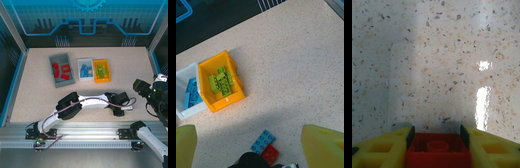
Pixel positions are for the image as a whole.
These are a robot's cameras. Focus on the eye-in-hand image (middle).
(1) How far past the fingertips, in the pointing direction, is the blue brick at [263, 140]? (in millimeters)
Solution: Approximately 211 mm.
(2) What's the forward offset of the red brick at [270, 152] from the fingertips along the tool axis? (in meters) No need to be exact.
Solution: Roughly 0.18 m ahead of the tips.
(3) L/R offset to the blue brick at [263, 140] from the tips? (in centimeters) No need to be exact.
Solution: Roughly 4 cm to the right for the blue brick at [263, 140].
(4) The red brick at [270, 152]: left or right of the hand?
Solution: From what I can see, right.
